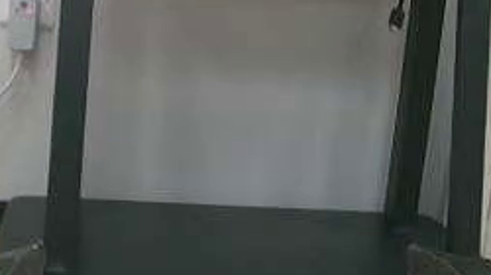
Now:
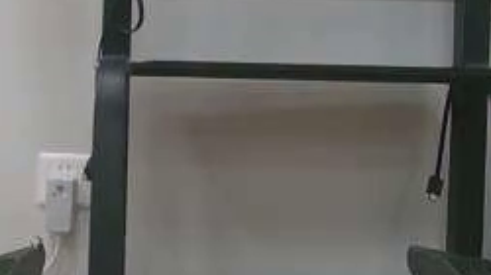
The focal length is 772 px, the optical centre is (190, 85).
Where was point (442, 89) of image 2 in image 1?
out of view
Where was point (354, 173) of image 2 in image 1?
[316, 10]
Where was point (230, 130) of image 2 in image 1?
out of view
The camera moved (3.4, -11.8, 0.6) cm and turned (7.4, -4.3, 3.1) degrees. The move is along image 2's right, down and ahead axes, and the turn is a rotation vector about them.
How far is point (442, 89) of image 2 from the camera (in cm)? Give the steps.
Match in image 1: out of view, so can't triangulate
Estimated depth ≈ 124.1 cm
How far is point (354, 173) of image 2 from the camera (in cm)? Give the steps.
Match in image 1: (316, 10)
Lens distortion: small
Without the rotation = (316, 10) rotated by (-7.4, 4.3, -3.1) degrees = (374, 101)
Disparity in y = 101 - 173 = -72 px
Pixels from centre = 101 - 85 = 16 px
Depth = (focal length × move down - pixels from centre × move ahead) / disparity = (772 × (-11.8) - 16 × 0.6) / (-72) = (-9109.6 - 9.6) / (-72) = -9119.2 / (-72) = 126.7 cm
